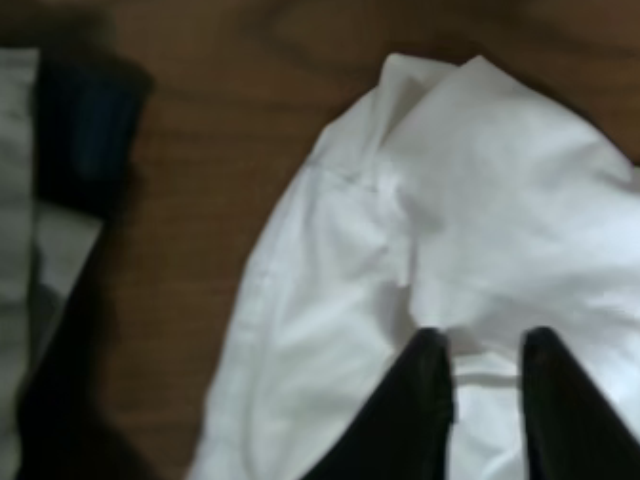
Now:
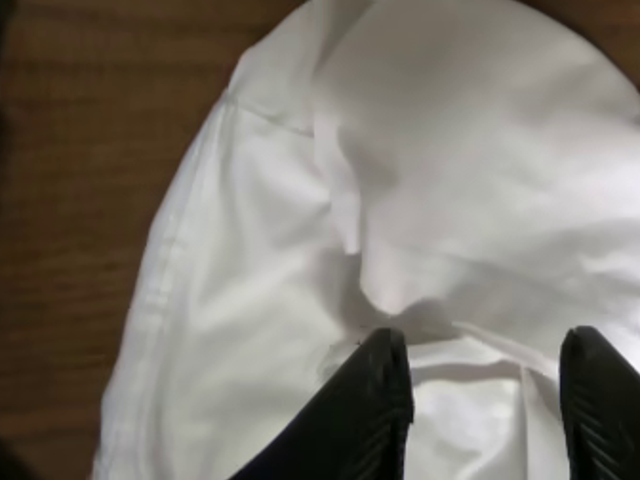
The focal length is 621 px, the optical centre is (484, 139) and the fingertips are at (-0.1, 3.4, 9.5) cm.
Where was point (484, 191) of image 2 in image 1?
[507, 240]
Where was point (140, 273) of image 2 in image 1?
[237, 298]
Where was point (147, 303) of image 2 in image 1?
[243, 322]
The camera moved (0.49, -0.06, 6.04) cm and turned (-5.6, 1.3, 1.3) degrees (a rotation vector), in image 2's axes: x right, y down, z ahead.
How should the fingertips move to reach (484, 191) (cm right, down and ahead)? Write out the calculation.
In image 1: (507, 240)
Lens distortion: small
With the camera's turn undone = (507, 240) rotated by (5.6, -1.3, -1.3) degrees = (494, 178)
Shift in y = 178 - 191 = -13 px
Pixels from centre = 178 - 139 = 39 px
Depth = (focal length · move down - pixels from centre · move ahead) / shift = (621 · (-0.06) - 39 · 6.04) / (-13) = (-37.26 - 235.56) / (-13) = -272.82 / (-13) = 21.0 cm
Right of the camera = (x - centre x) · depth / focal length = (484 - 484) · 21.0 / 621 = 0.0 cm
Down from the camera = (y - centre y) · depth / focal length = (191 - 139) · 21.0 / 621 = 1.8 cm
Offset = (right, down, depth) - fingertips = (0.0, 1.8, 21.0) - (-0.1, 3.4, 9.5) = (0.1, -1.6, 11.5) cm
Between the fingers? no
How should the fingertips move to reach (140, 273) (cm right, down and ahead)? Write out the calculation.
In image 1: (237, 298)
Lens distortion: small
With the camera's turn undone = (237, 298) rotated by (5.6, -1.3, -1.3) degrees = (229, 241)
Shift in x = 229 - 140 = 89 px
Pixels from centre = 229 - 484 = -255 px
Depth = (focal length · move right - pixels from centre · move ahead) / shift = (621 · 0.49 - (-255) · 6.04) / 89 = (304.29 - (-1540.2)) / 89 = 1844.49 / 89 = 20.7 cm
Right of the camera = (x - centre x) · depth / focal length = (140 - 484) · 20.7 / 621 = -11.5 cm
Down from the camera = (y - centre y) · depth / focal length = (273 - 139) · 20.7 / 621 = 4.5 cm
Offset = (right, down, depth) - fingertips = (-11.5, 4.5, 20.7) - (-0.1, 3.4, 9.5) = (-11.4, 1.1, 11.2) cm
Between the fingers? no
